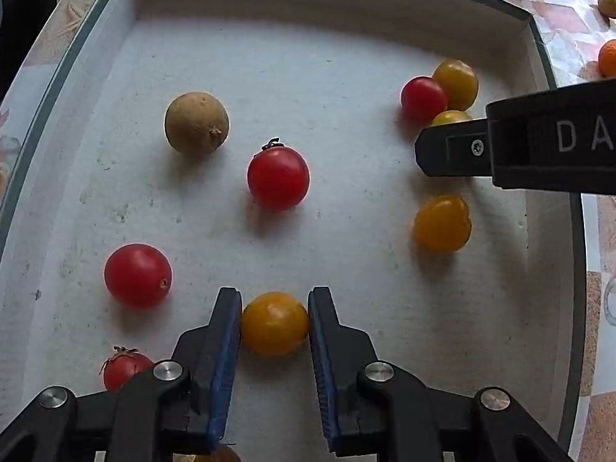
For a two-finger grasp, how wide is the brown round fruit located at (198, 125) (mm)? Reply in plain English. That'd be about 23 millimetres.
Let me check the distance from the yellow-orange tomato located at (273, 320) to the yellow cherry tomato located at (441, 226). (Unit: mm) Reply in plain English. It comes to 67 millimetres.
Tell me how far into the scene the yellow cherry tomato located at (441, 226) sits, measured from the camera. (Unit: mm) Reply in plain English. I'd say 125 millimetres.
How far does the camera sit from the brown round fruit located at (198, 125) (mm)? Reply in plain English. It's 127 millimetres away.
